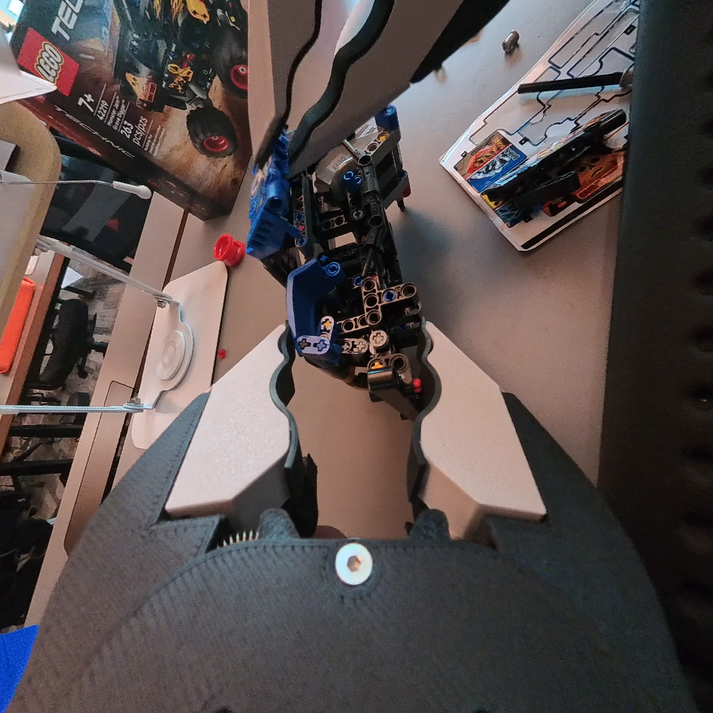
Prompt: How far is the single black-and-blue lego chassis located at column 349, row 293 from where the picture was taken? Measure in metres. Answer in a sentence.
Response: The range from the camera to the single black-and-blue lego chassis located at column 349, row 293 is 0.151 m.

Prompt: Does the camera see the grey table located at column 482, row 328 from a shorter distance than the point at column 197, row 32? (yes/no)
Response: Yes

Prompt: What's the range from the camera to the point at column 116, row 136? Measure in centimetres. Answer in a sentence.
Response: The point at column 116, row 136 is at a depth of 27.9 cm.

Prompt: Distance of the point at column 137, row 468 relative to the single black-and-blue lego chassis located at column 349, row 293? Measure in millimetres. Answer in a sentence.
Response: The segment joining the single black-and-blue lego chassis located at column 349, row 293 and the point at column 137, row 468 has a length of 111 mm.

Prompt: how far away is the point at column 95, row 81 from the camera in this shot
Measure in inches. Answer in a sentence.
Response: Seen from the camera, the point at column 95, row 81 lies at a depth of 10.3 in.

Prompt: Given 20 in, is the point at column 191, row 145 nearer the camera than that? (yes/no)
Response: Yes

